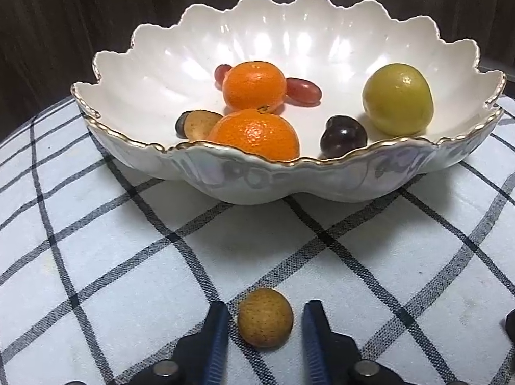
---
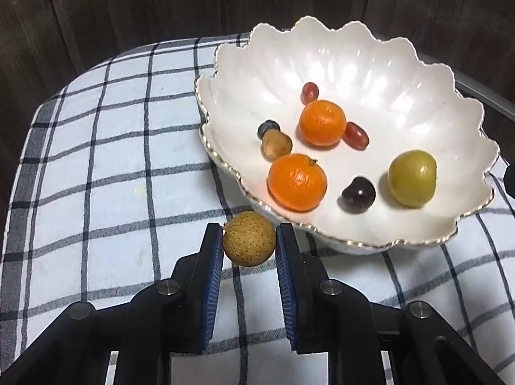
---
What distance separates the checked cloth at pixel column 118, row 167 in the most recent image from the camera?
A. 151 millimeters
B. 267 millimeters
B

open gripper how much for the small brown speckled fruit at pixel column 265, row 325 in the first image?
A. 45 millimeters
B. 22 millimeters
B

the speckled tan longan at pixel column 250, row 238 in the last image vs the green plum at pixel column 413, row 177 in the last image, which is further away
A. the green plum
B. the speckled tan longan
A

